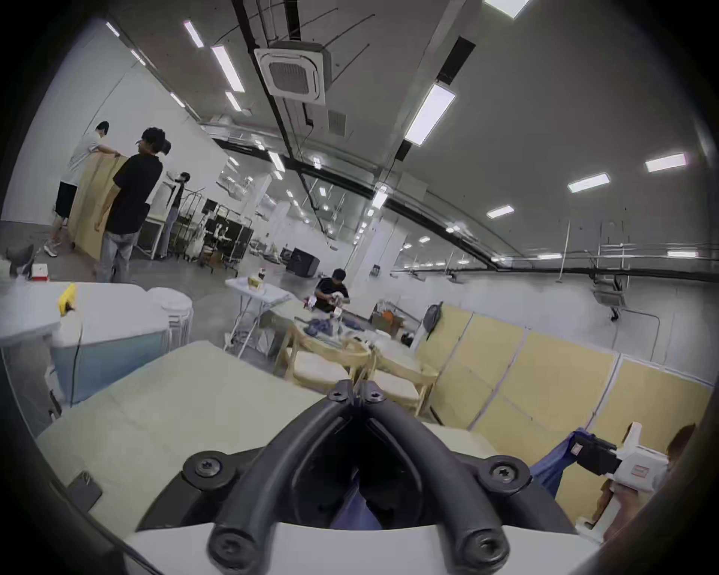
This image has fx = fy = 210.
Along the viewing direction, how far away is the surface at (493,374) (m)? About 1.7 m.
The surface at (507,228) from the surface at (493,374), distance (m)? About 7.1 m.
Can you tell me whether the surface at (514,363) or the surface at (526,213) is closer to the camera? The surface at (514,363).
